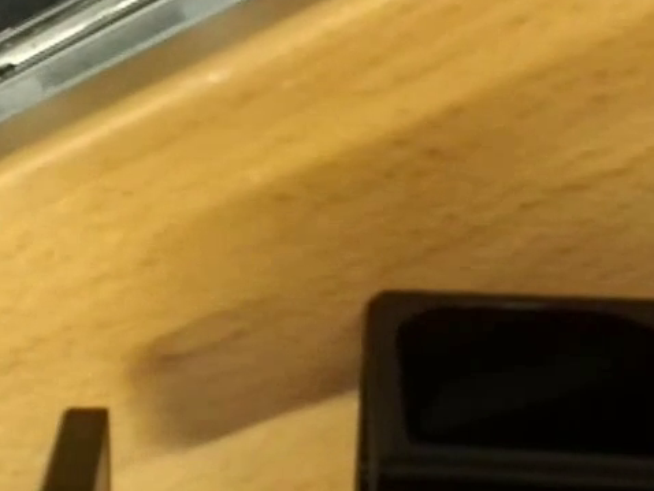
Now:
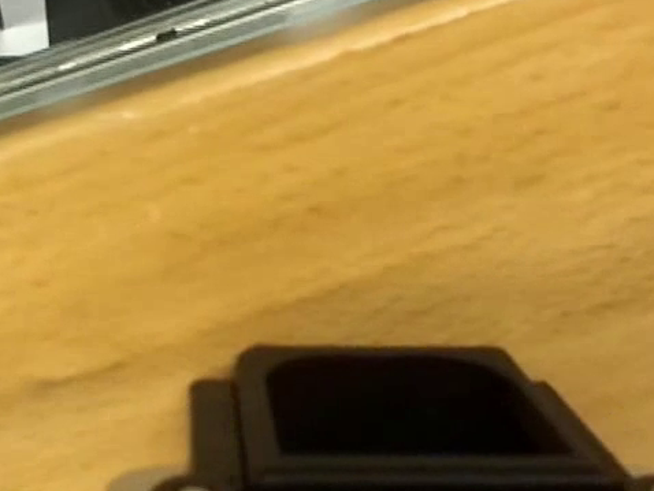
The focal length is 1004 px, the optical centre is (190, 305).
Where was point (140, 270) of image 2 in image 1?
[250, 237]
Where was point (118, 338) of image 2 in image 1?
[237, 307]
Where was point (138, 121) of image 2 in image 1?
[225, 84]
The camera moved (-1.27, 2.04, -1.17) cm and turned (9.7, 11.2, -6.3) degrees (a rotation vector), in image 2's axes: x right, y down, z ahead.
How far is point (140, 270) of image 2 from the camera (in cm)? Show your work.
In image 1: (250, 237)
Lens distortion: small
With the camera's turn undone = (250, 237) rotated by (-9.7, -11.2, 6.3) degrees = (50, 404)
Disparity in y = 404 - 270 = 134 px
Pixels from centre = 404 - 305 = 99 px
Depth = (focal length * move down - pixels from centre * move ahead) / disparity = (1004 * 2.04 - 99 * (-1.17)) / 134 = (2048.16 - (-115.83)) / 134 = 2163.99 / 134 = 16.1 cm
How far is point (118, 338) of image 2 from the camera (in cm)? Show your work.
In image 1: (237, 307)
Lens distortion: small
With the camera's turn undone = (237, 307) rotated by (-9.7, -11.2, 6.3) degrees = (29, 474)
Disparity in y = 474 - 338 = 136 px
Pixels from centre = 474 - 305 = 169 px
Depth = (focal length * move down - pixels from centre * move ahead) / disparity = (1004 * 2.04 - 169 * (-1.17)) / 136 = (2048.16 - (-197.73)) / 136 = 2245.89 / 136 = 16.5 cm
